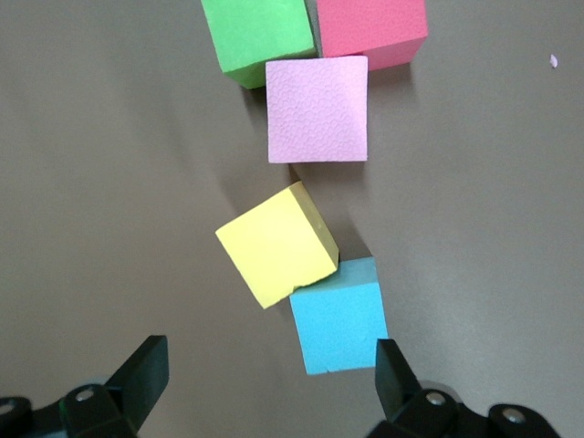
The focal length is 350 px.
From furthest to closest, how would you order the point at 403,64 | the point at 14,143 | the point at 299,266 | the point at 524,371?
1. the point at 14,143
2. the point at 524,371
3. the point at 403,64
4. the point at 299,266

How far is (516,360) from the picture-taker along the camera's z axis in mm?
281

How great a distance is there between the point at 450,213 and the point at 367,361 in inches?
4.98

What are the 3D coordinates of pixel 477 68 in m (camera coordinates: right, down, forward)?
(0.129, -0.109, 0.248)

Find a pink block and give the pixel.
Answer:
(318, 109)

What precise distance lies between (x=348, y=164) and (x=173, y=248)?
0.540 ft

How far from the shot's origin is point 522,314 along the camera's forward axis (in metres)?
0.273

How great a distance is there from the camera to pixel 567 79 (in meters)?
0.241

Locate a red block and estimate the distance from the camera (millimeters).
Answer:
(371, 33), 201 millimeters

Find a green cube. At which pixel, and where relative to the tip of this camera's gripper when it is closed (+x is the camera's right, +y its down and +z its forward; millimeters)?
(254,36), offset (-14, -173, 46)

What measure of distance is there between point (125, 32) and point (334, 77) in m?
0.188

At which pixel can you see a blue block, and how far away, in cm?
[338, 315], 23.2 cm

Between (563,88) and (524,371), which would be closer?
(563,88)

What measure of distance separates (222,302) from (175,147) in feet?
0.452

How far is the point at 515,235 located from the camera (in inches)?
10.38

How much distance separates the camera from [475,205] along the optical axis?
0.867ft

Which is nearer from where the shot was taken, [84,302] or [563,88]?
[563,88]

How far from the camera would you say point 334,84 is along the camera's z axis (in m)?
0.205

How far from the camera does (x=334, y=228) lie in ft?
0.931

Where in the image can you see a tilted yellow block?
(276,245)

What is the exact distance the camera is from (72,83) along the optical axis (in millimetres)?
294

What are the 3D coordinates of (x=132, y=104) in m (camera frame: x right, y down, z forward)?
(-0.134, -0.098, 0.289)
